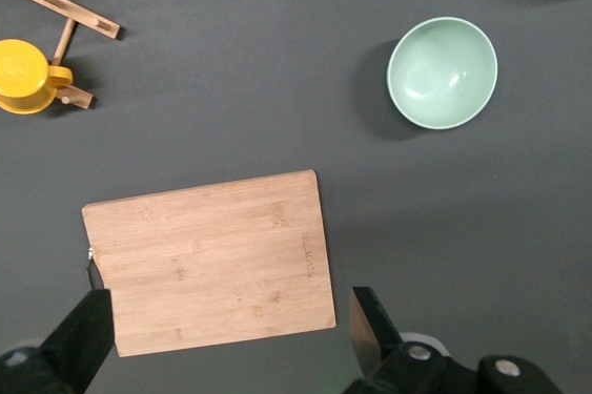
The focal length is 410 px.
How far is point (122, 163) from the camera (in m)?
0.570
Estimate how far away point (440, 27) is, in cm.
50.6
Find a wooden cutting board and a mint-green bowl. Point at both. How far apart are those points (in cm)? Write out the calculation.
Wooden cutting board: at (211, 265), depth ≈ 58.3 cm
Mint-green bowl: at (443, 66), depth ≈ 53.6 cm
Difference in the image plane ≈ 41.4 cm
Depth difference = 58.3 - 53.6 = 4.7 cm
Total distance = √(difference in the image plane² + depth difference²) = √(41.4² + 4.7²) = 41.7 cm
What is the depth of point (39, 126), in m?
0.561
